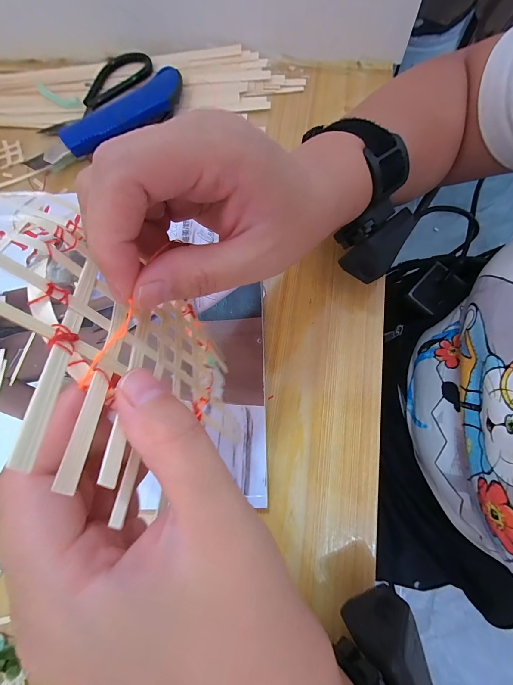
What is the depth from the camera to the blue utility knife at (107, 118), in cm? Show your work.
Edges: (29, 168), (182, 78)
Actual size parallel to the image plane ~ 18.6 cm
Size in the image = sqrt((182 - 29)**2 + (168 - 78)**2) = 178 px
Focal length ~ 290 px
Depth = focal length * actual size / size in the image = 290 * 18.6 / 178 = 30.3 cm
